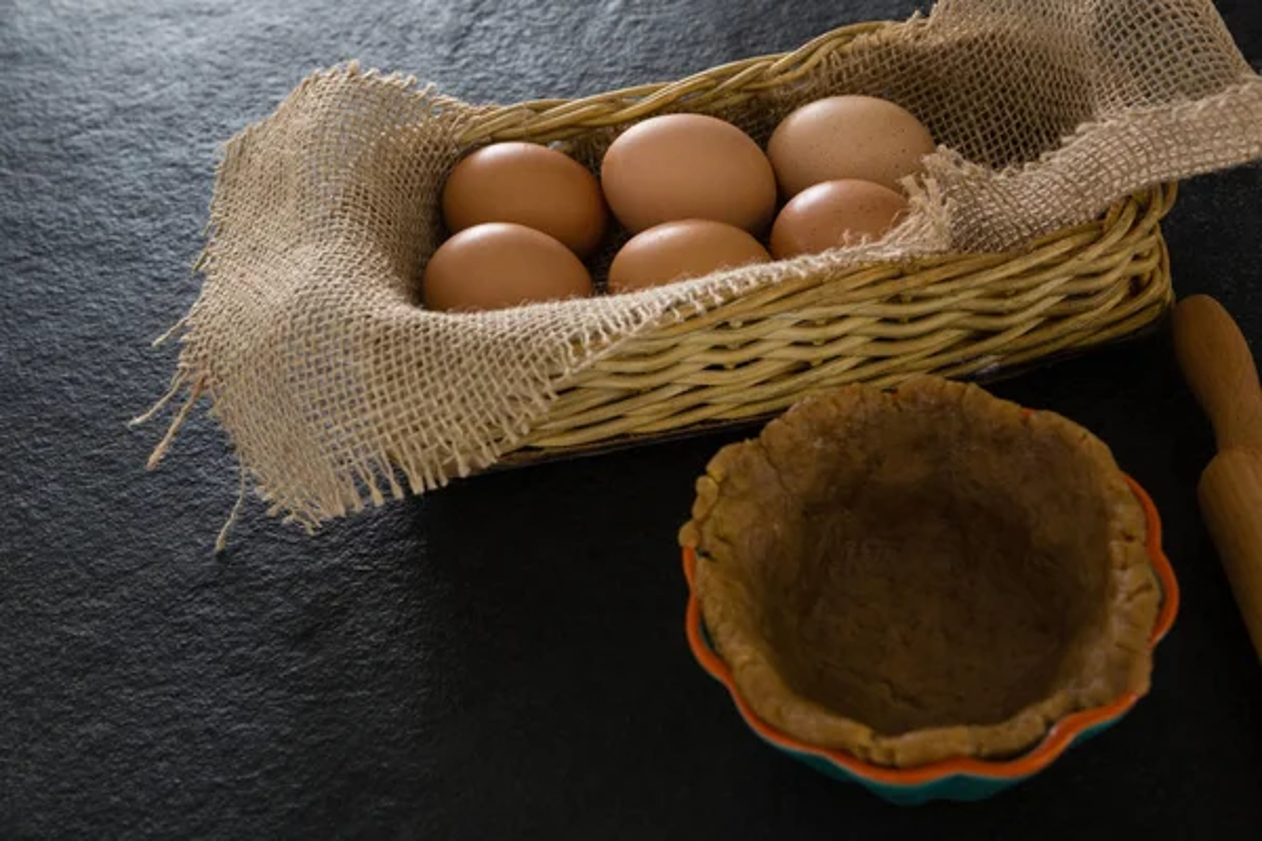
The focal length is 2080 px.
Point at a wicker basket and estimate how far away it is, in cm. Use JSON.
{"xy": [846, 301], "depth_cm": 61.5}
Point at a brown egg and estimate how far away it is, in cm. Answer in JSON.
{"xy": [688, 175], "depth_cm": 69.1}
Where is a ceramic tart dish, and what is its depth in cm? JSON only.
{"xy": [924, 587], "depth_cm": 59.9}
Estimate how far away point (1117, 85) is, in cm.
67.2
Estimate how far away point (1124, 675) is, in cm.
52.1
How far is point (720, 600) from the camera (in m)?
0.547
